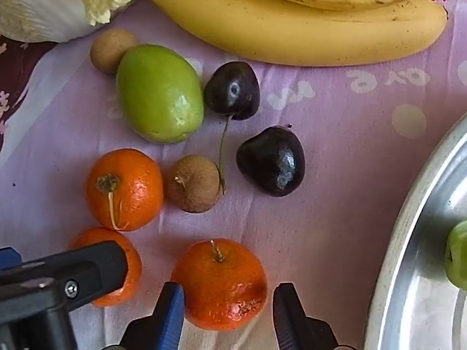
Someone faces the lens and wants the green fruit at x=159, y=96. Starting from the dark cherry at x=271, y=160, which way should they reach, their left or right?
Right.
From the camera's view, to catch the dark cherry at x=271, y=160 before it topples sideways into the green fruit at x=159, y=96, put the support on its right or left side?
Left.
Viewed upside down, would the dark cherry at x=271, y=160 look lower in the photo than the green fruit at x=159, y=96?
No.
